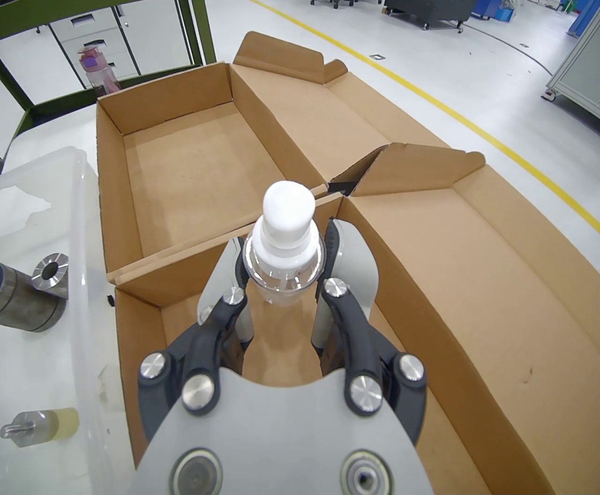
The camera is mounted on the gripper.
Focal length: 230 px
- When you look at this picture and think about how far things are from the camera, which would you say is nearer, the point at [111, 258] or the white cap near [287, 220]?
A) the white cap near [287, 220] B) the point at [111, 258]
- A
- Is the point at [205, 183] nearer the camera than the small metal pin near [59, 283] is?
A) No B) Yes
- A
- From the camera's point of view, is the point at [289, 381] or the point at [101, 133] farther away?
A) the point at [289, 381] B) the point at [101, 133]
- B
